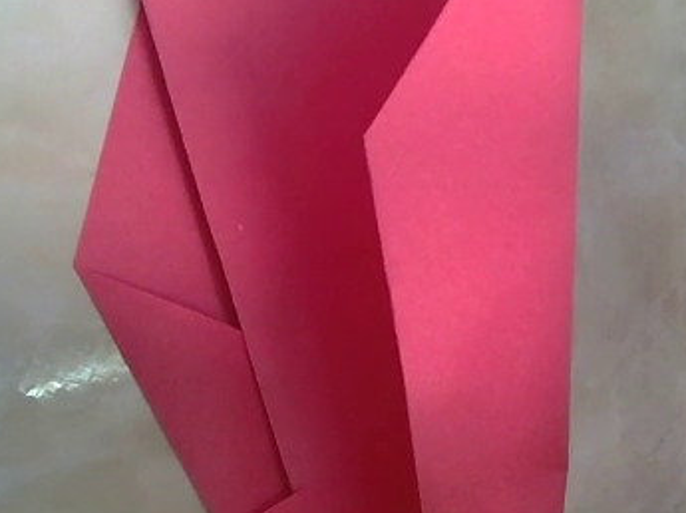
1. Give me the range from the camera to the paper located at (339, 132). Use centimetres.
Estimated at 9.5 cm.
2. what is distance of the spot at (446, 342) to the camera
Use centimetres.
Close to 9.1 cm.
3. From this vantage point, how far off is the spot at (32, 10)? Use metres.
0.090 m or so.
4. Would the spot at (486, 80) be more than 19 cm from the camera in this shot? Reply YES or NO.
NO
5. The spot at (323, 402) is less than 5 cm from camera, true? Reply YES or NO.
NO
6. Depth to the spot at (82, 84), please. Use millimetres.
Roughly 92 mm from the viewpoint.
